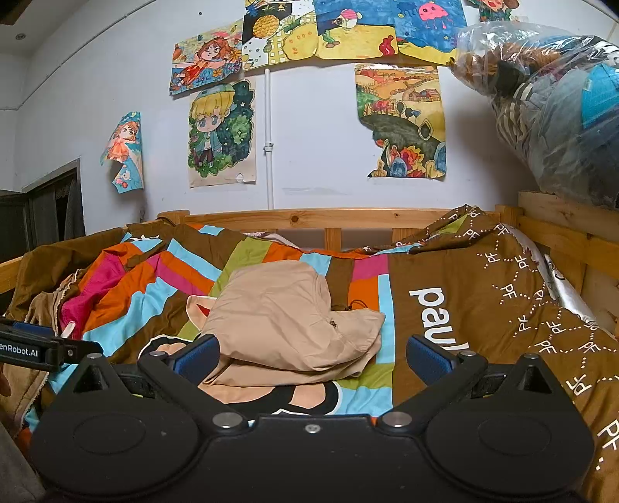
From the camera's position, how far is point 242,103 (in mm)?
819

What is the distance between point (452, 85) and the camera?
26.74 inches

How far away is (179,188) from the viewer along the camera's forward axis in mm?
938

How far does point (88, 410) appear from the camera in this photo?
0.152ft

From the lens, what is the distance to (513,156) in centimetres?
68.9

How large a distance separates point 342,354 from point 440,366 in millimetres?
291

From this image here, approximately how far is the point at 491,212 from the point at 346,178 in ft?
1.465

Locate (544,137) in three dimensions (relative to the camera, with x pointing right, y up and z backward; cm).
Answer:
(44.6, 25.1, -38.5)

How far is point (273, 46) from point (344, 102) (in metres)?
0.317

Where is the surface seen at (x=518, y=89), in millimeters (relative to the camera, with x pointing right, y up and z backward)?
(456, 399, -431)

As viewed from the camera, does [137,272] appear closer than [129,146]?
Yes

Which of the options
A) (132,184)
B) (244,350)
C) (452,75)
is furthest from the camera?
(132,184)

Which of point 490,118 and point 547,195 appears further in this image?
point 490,118

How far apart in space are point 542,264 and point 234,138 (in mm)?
945

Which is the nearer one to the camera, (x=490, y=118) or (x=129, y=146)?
(x=490, y=118)

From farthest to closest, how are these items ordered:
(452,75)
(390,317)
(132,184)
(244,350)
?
(132,184) → (452,75) → (390,317) → (244,350)

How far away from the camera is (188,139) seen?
885mm

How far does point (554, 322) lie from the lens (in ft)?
1.133

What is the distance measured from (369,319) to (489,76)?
2.032ft

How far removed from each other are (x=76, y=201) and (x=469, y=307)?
65.44 inches

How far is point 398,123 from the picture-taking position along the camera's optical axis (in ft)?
2.464

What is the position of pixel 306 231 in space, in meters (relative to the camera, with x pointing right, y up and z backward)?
(-0.021, 0.103, -0.824)

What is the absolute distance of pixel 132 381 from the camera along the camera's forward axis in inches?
2.85
